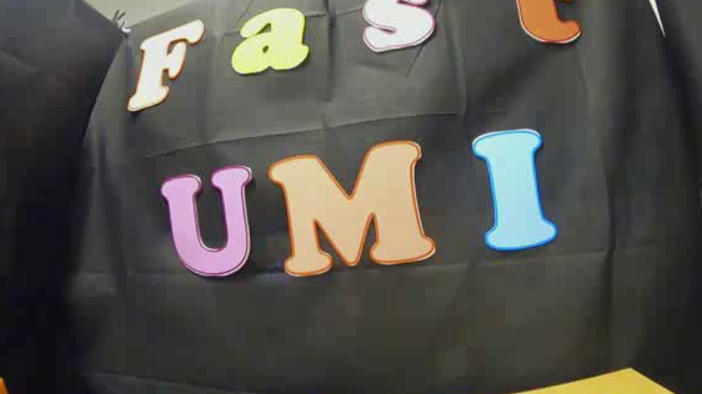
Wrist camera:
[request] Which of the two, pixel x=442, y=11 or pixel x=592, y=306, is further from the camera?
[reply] pixel x=442, y=11
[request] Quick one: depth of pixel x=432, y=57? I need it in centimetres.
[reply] 96.9 cm
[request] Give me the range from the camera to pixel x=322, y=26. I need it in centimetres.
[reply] 105.9 cm
